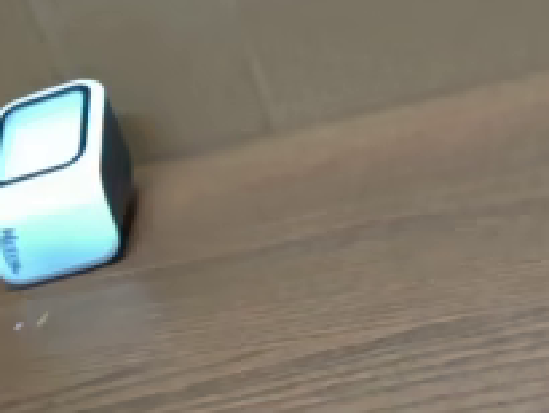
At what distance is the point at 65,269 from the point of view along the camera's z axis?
1.816 ft

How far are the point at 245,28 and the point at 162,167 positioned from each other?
0.414ft

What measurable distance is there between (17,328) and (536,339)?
0.30 m

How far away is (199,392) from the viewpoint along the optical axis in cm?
41.4

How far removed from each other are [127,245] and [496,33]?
283mm

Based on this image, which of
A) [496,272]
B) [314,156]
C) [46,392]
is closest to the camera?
[496,272]

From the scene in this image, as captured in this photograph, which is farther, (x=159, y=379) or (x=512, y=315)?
(x=159, y=379)

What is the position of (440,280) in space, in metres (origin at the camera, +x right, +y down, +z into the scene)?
(0.081, 0.036, 0.431)

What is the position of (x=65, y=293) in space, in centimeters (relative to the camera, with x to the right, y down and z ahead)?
(-13.1, 5.4, 54.1)

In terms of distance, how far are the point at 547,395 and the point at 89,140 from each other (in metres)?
0.33

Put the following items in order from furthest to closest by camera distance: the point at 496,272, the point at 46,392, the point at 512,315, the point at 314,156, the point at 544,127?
the point at 314,156 > the point at 544,127 > the point at 46,392 > the point at 496,272 > the point at 512,315

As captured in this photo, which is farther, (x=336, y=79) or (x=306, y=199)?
(x=336, y=79)

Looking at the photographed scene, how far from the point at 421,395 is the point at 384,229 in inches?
5.35

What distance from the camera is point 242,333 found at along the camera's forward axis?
44.5cm

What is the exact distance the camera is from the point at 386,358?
394 mm

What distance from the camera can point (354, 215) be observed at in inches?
20.12

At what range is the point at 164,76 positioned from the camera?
64.2 cm

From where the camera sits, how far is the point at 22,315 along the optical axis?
53.3 centimetres

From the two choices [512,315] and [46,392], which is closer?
[512,315]

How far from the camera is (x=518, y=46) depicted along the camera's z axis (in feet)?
1.92

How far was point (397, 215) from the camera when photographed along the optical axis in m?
0.50

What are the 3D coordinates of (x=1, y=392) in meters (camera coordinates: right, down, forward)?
(-0.148, 0.101, 0.467)

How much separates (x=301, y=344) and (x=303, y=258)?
0.250 feet
